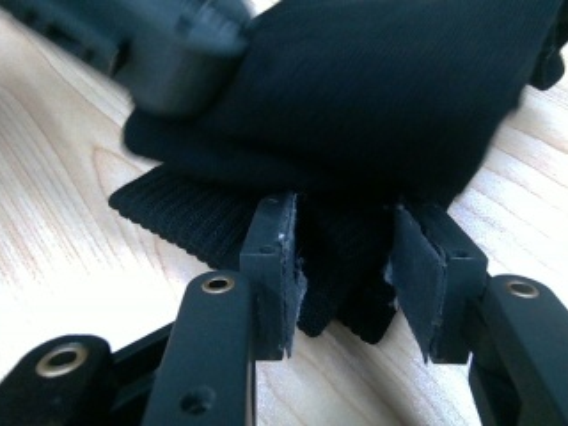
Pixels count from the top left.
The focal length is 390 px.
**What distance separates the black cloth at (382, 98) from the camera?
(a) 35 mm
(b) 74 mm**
(b) 74 mm

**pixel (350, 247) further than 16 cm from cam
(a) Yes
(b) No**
(b) No

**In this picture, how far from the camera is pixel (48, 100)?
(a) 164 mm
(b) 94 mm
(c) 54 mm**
(a) 164 mm

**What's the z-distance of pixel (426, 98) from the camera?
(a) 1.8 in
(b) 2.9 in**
(b) 2.9 in

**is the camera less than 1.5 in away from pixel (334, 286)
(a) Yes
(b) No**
(b) No

